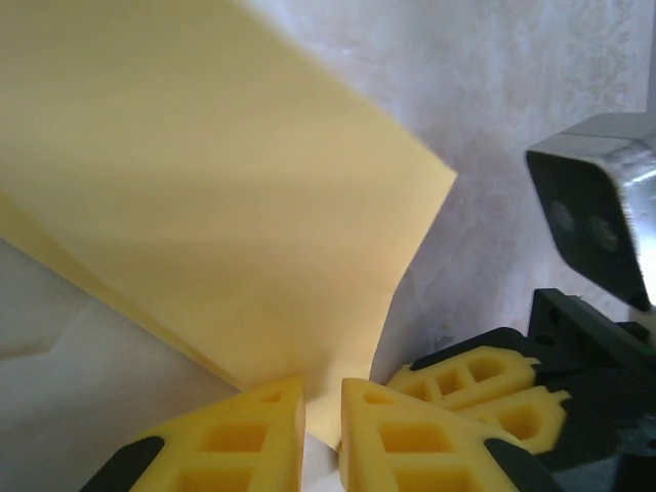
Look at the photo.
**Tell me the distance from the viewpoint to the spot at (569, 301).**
0.124 m.

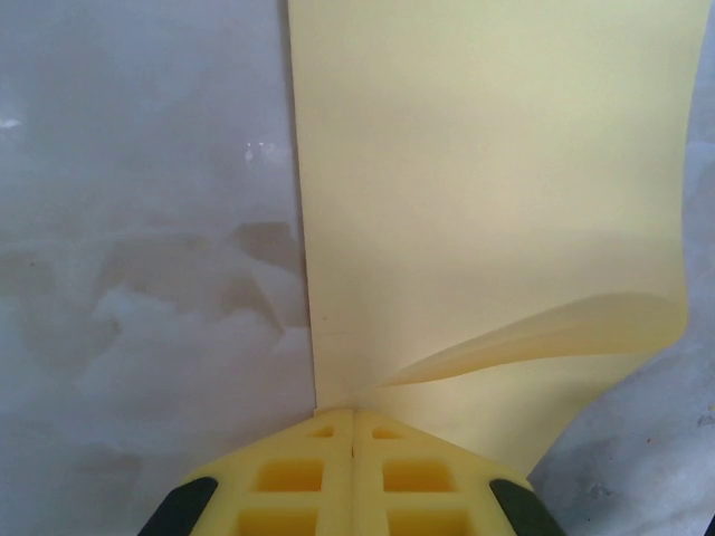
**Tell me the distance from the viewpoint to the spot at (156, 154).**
0.064 m.

